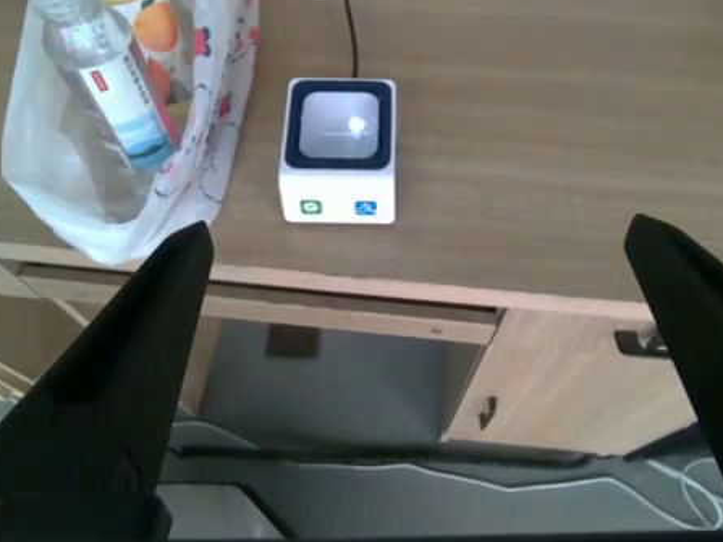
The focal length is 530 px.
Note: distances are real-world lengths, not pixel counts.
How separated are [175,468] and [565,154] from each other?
3.000ft

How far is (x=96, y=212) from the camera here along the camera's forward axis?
40.2 centimetres

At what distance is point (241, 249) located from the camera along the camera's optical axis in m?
0.447

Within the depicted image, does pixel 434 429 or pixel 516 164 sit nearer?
pixel 516 164

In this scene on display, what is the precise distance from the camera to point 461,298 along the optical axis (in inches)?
17.42

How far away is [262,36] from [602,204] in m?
0.395

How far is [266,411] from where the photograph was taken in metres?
1.084

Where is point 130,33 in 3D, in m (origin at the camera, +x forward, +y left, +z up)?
(0.365, 0.159, 0.164)

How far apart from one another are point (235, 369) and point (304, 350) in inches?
5.93

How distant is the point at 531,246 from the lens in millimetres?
444

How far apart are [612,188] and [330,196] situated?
257 millimetres

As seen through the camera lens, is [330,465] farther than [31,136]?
Yes

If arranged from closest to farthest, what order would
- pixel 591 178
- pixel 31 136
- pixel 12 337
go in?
pixel 31 136, pixel 591 178, pixel 12 337

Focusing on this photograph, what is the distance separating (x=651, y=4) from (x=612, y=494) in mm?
850

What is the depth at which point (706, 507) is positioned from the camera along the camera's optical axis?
3.285 feet

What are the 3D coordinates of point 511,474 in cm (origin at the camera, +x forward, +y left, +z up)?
(101.9, -29.2, -39.4)

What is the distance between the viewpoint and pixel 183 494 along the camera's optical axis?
99.1 centimetres

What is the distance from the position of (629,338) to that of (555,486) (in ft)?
2.042

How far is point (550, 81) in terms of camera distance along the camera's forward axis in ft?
1.774

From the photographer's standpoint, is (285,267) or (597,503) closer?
(285,267)

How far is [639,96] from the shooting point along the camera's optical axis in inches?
21.01

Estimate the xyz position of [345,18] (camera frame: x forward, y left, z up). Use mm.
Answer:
(587, 18, 282)

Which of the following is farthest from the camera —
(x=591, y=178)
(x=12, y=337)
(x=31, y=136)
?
(x=12, y=337)
